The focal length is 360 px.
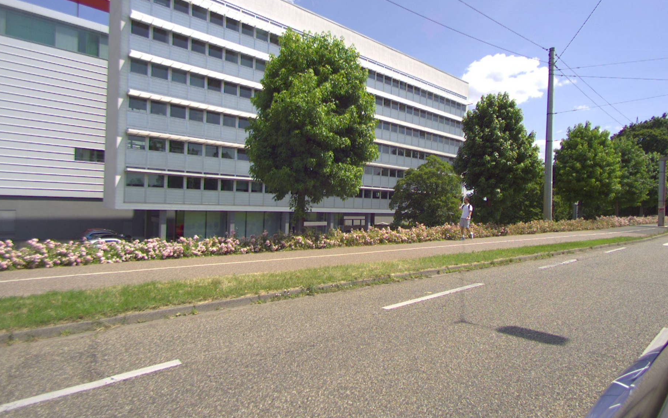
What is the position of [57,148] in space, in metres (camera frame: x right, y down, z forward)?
(-33.21, -7.03, 43.36)

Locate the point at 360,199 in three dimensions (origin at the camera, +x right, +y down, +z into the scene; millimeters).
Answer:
(3822, -1366, 52356)

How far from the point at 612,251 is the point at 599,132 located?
17.5 meters

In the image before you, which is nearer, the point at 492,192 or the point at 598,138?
the point at 492,192

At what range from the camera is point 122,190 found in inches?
1306

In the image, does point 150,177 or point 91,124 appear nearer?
point 150,177

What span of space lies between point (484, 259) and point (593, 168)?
71.4 ft

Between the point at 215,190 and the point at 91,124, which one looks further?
the point at 91,124

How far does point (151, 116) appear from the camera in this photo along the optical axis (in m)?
34.5

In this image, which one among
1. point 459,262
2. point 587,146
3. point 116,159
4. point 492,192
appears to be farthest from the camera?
point 116,159

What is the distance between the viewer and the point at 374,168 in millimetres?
53986

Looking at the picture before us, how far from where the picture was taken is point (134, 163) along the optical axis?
3371cm

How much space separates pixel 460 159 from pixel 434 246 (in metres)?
9.43

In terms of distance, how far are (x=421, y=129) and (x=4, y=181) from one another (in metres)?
57.8

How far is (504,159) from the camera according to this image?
1831cm

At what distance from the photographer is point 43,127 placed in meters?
42.4

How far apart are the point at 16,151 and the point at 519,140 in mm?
50858

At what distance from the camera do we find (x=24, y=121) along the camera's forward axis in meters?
41.4

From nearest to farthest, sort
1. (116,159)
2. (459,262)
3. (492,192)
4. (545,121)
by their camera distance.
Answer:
(459,262) → (492,192) → (545,121) → (116,159)

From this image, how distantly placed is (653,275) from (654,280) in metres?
0.84

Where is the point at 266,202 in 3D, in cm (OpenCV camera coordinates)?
(-793, -77, 4255)

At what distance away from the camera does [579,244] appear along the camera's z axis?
13.9 meters

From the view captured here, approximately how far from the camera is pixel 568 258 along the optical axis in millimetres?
11098
